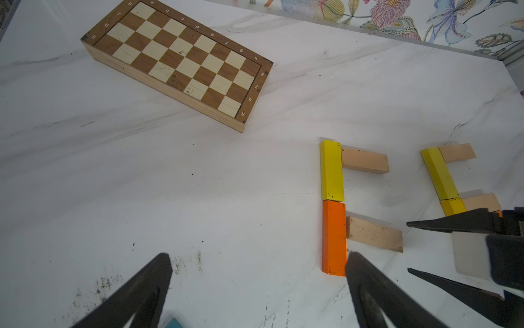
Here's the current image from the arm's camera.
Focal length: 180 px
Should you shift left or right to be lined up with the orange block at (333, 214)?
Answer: I'm going with right.
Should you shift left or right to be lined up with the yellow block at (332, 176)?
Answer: I'm going with right.
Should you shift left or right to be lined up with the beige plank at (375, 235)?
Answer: I'm going with right.
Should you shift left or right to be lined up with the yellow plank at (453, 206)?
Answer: I'm going with right.
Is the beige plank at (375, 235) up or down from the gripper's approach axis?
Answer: For pointing at the beige plank at (375, 235), the required vertical shift in the gripper's frame is down.
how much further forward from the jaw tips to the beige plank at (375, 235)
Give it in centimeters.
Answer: Approx. 12.7 cm.
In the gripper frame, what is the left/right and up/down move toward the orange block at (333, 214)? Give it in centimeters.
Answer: In the gripper's frame, pointing the fingers straight at the orange block at (333, 214) calls for a shift of 10.5 cm to the right and 9.4 cm down.
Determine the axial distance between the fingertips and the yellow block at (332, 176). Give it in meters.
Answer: Close to 0.174 m.
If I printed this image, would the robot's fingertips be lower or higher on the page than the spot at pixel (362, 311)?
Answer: In the image, the robot's fingertips appear higher than the spot at pixel (362, 311).
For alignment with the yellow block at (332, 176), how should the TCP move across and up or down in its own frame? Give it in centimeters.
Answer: Shift 10.9 cm to the right and 5.8 cm down.
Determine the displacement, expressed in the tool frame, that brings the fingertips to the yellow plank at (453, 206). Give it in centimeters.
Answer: The fingertips will meet the yellow plank at (453, 206) after a gripper-frame move of 33.0 cm to the right, 11.9 cm down and 18.1 cm forward.
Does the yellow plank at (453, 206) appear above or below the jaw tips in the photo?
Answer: In the photo, the yellow plank at (453, 206) is above the jaw tips.
